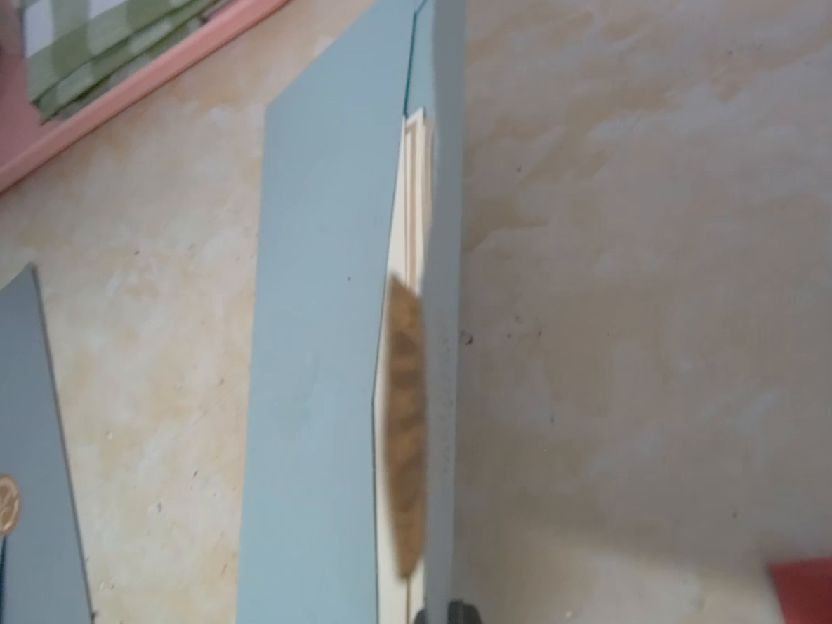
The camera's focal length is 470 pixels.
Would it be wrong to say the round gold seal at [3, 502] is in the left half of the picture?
no
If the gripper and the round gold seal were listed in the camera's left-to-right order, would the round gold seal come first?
yes
